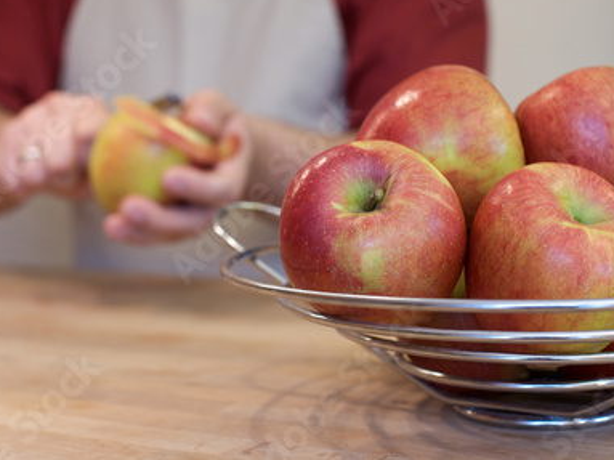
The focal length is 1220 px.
the apple peel depth (from camera): 0.883 m
the red apple at (557, 252) observed depth: 0.502 m
range the apple peel at (175, 132) to the red apple at (557, 252): 0.432 m
depth reading for the basket base: 0.539 m
estimated depth of the apple in wire basket at (372, 228): 0.514 m
the spot at (512, 201) compared to the spot at (355, 8), nearer: The spot at (512, 201)
the spot at (545, 109) distance from lens: 0.561 m
